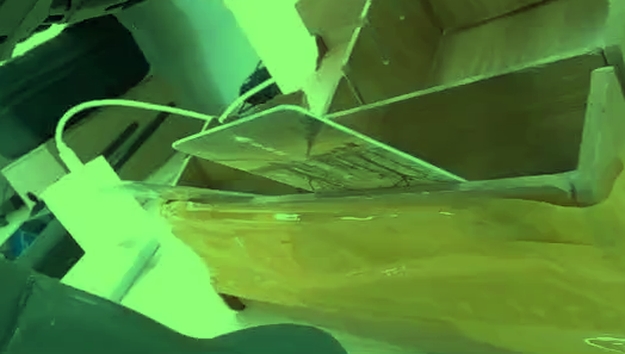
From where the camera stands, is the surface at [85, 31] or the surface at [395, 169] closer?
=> The surface at [395, 169].
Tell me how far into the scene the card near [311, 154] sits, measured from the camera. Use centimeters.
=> About 12.0 centimetres.
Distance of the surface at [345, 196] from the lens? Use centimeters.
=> About 15.0 centimetres.
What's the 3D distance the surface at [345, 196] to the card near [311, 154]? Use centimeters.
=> About 3.4 centimetres.
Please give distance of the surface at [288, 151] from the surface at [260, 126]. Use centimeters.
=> About 1.8 centimetres.
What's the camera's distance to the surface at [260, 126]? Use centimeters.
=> About 10.5 centimetres.
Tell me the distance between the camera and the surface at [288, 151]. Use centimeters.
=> About 12.1 centimetres.
